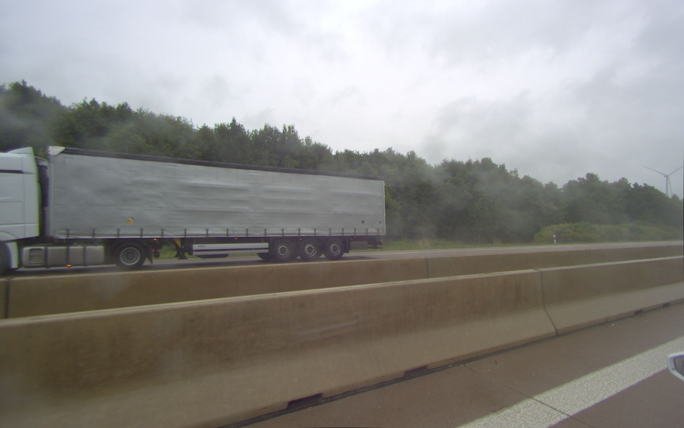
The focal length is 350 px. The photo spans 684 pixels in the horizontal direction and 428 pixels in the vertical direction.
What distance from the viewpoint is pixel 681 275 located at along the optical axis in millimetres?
7396

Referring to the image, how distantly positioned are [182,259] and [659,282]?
8551 mm

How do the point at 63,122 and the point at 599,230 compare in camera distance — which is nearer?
the point at 63,122

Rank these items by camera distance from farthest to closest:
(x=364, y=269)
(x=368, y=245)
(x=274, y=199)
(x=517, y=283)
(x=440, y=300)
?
1. (x=368, y=245)
2. (x=274, y=199)
3. (x=364, y=269)
4. (x=517, y=283)
5. (x=440, y=300)

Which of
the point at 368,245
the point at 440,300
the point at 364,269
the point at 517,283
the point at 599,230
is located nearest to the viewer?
the point at 440,300

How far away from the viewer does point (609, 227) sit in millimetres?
53016

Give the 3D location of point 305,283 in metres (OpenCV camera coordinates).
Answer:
(-0.61, 0.99, 5.44)

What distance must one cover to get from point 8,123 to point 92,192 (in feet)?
114

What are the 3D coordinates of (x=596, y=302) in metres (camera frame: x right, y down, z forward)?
(3.83, 1.25, 5.33)

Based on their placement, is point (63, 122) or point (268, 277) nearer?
point (268, 277)

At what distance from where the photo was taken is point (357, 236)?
1794 cm

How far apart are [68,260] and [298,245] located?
26.9 ft

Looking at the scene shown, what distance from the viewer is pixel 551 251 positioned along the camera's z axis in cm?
911

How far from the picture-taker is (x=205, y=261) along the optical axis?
15.4 feet

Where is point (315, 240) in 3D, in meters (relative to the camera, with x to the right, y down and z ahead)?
(-1.35, 1.05, 16.21)

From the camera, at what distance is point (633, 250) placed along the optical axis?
11.4m

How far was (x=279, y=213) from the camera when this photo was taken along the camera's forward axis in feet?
50.7

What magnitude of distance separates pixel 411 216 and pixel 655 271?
1217cm

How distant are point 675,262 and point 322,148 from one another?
61.1 meters

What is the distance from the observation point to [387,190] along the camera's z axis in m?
18.7

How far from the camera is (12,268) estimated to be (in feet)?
41.7

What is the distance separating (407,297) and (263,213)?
12.3 meters

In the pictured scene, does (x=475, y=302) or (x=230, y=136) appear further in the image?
(x=230, y=136)
